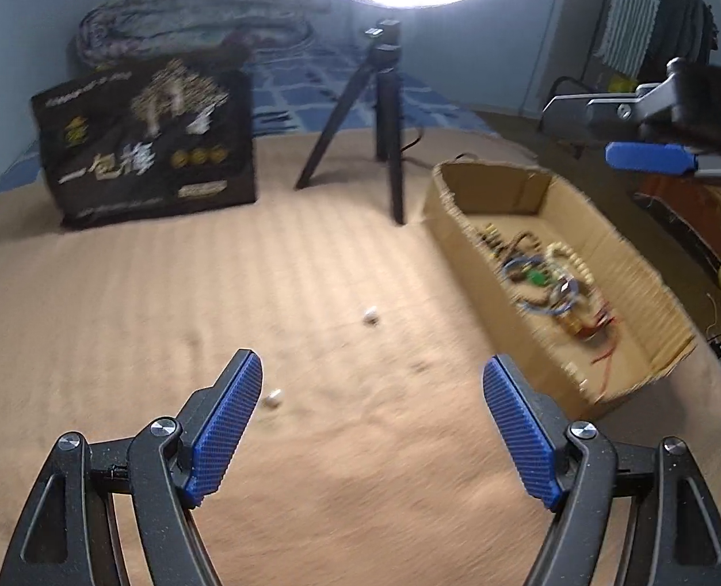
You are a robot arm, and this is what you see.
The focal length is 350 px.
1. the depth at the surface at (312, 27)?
81.9 cm
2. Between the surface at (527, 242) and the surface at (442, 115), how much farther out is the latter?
30.1 cm
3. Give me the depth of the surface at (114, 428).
17.6 cm
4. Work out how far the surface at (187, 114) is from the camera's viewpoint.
27.5 cm
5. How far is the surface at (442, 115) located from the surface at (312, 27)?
54.6 cm
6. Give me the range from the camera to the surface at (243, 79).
27.3 cm
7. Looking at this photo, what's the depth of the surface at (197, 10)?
65.0 cm
